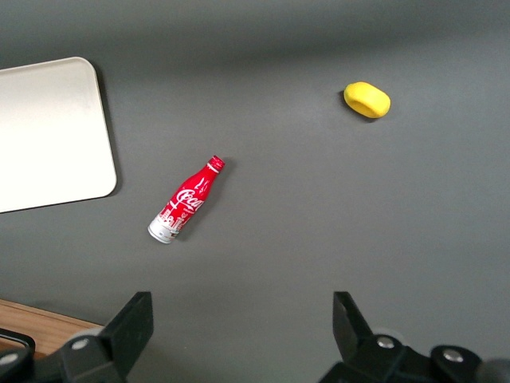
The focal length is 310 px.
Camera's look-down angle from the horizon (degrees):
85
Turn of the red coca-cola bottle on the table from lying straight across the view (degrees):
50
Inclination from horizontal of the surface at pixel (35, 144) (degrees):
1
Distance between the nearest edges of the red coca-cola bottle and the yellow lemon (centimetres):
24.6
